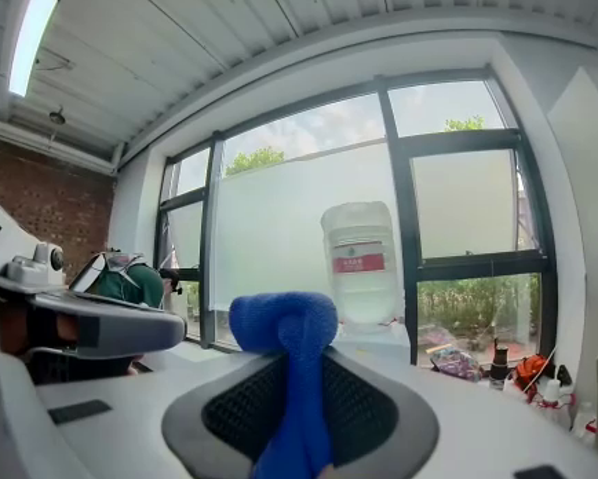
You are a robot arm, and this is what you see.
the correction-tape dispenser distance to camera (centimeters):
Not in frame.
